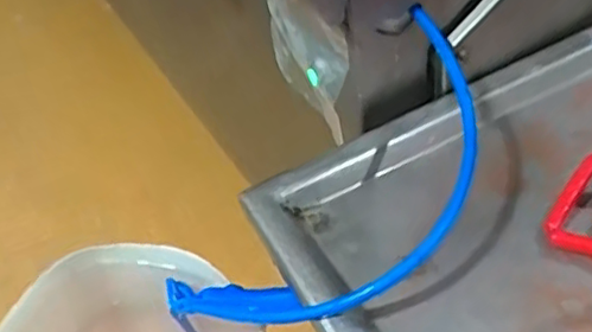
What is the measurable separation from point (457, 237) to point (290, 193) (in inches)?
7.12

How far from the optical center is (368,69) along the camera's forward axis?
799 mm

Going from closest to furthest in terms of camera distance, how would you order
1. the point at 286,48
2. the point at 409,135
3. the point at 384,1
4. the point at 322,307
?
the point at 322,307
the point at 384,1
the point at 409,135
the point at 286,48

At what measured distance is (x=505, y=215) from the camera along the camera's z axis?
29.19 inches

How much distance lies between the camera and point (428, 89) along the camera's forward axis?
85.2cm

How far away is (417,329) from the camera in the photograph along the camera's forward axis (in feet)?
2.229

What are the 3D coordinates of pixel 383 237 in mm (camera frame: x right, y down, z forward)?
(88, 72, 733)

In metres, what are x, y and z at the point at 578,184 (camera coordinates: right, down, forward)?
(0.285, 0.019, 0.737)

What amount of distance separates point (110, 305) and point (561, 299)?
516 millimetres

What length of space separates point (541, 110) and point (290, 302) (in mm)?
375

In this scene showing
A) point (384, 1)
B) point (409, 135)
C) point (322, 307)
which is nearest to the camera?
point (322, 307)

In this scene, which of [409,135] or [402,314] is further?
[409,135]

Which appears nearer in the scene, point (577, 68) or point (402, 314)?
point (402, 314)

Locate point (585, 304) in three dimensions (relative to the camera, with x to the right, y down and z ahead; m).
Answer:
(0.268, 0.128, 0.679)

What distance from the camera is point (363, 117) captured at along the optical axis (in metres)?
0.843

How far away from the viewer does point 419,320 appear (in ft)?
2.252

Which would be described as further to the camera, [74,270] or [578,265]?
[74,270]

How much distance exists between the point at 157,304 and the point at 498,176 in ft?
1.444

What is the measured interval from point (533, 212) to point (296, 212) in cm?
24.4

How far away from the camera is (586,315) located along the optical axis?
67.1 cm

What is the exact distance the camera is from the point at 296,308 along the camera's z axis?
2.233 ft

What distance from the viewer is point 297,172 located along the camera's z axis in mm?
801

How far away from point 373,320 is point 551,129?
31.4 centimetres
